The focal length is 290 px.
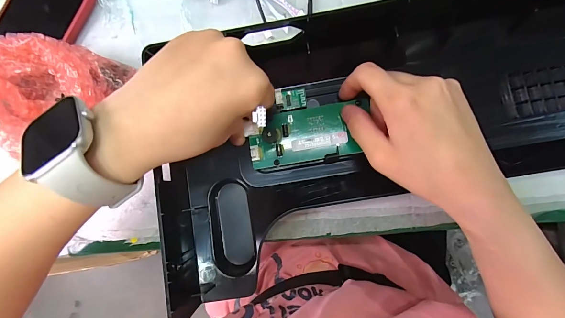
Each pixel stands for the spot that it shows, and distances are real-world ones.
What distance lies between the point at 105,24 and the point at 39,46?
0.069m

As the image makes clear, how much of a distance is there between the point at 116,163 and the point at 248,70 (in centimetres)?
9.0

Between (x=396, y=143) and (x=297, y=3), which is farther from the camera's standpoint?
(x=297, y=3)

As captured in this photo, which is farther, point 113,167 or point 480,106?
point 480,106

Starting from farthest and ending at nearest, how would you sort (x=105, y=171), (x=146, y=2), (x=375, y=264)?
1. (x=375, y=264)
2. (x=146, y=2)
3. (x=105, y=171)

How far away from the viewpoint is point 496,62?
0.253m

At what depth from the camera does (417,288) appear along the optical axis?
350 mm

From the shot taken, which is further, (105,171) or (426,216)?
(426,216)

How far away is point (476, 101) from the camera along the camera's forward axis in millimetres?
263

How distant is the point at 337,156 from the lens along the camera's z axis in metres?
0.252

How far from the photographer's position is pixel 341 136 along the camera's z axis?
0.255 m

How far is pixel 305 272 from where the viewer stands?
1.125 feet

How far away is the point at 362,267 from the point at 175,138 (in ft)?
0.883

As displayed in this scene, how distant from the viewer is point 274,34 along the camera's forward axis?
268 millimetres

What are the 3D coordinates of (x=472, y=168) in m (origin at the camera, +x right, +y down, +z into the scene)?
(0.122, 0.006, 0.189)

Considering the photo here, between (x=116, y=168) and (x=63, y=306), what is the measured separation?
120.2 cm

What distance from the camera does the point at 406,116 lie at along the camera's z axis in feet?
0.642

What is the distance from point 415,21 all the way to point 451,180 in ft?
0.458

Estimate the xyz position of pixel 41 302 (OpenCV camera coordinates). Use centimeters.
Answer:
(-83.2, 49.7, 100.2)

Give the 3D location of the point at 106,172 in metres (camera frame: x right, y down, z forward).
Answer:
(-0.096, 0.008, 0.158)

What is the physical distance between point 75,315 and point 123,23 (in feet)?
3.791

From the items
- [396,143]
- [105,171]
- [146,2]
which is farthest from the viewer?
[146,2]

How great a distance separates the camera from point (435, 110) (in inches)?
7.58
